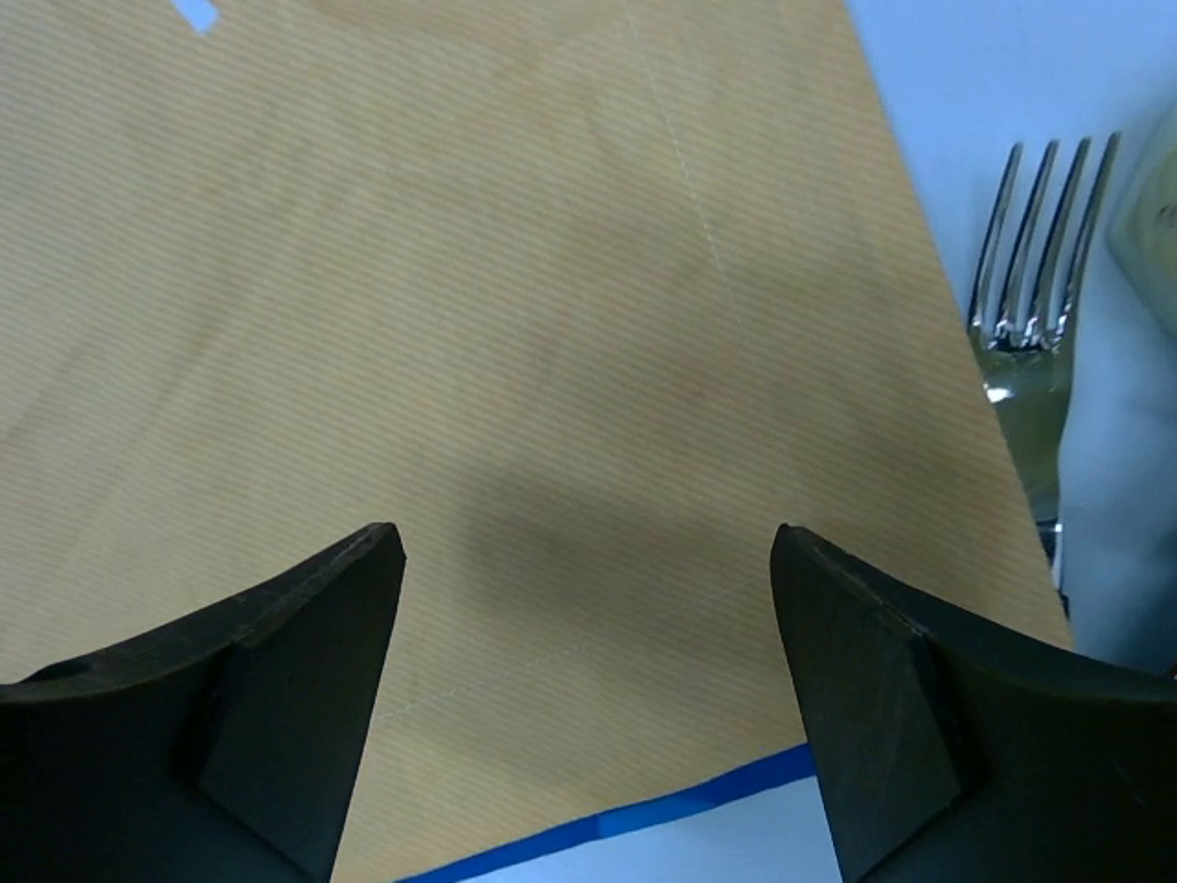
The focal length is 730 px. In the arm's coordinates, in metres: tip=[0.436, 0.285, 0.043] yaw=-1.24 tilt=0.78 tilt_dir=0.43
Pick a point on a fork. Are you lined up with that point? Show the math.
Fork: pixel (1023, 368)
Going straight down, the gripper lands at: (597, 511)
Offset right in the image ~ 0.101 m
Offset up in the image ~ 0.035 m
Image right, in the arm's axes = (cos(yaw), sin(yaw)) = (cos(-1.24), sin(-1.24)) = (0.325, -0.946)
Image up, in the arm's axes = (-sin(yaw), cos(yaw)) = (0.946, 0.325)
Move = offset right * image right + offset up * image up = 0.101 * (0.325, -0.946) + 0.035 * (0.946, 0.325) = (0.066, -0.084) m
New position = tip + move = (0.436, 0.285) + (0.066, -0.084) = (0.502, 0.201) m
Length of the move = sqrt(0.066**2 + (-0.084)**2) = 0.107 m
Lined up (within 0.02 m)? 0.107 >= 0.02, so no
